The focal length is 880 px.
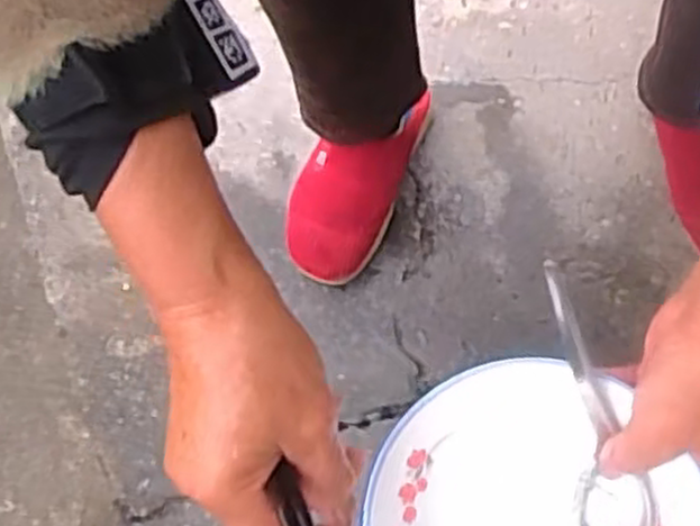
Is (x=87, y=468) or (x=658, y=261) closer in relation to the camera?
(x=658, y=261)

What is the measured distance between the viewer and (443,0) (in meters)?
1.066

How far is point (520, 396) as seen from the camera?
1.506 feet

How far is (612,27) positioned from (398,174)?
31.1 cm

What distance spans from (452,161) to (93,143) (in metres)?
0.686

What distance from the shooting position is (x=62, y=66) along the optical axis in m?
0.289

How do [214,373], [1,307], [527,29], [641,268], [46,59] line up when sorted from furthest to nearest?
[1,307] → [527,29] → [641,268] → [214,373] → [46,59]

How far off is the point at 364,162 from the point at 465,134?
0.146m

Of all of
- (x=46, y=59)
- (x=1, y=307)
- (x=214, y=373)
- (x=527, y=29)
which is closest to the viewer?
(x=46, y=59)

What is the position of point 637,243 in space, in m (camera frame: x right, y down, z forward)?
(0.290, -0.020, 0.890)

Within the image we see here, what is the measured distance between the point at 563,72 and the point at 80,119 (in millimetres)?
781

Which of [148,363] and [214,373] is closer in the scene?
[214,373]

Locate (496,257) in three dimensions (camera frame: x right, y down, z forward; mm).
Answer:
(149, -5, 903)

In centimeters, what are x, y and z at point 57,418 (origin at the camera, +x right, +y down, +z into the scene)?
(-37.0, 19.7, 111.6)

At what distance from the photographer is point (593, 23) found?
3.316 feet

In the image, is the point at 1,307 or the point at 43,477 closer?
the point at 43,477

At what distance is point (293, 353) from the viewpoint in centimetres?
33.9

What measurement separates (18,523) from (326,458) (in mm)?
835

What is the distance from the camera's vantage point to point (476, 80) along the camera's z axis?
3.311 feet

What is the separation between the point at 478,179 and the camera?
94.8 cm

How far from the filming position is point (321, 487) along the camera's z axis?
355 mm

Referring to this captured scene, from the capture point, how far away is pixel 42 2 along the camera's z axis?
0.932 feet

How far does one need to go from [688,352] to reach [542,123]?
60.6 cm
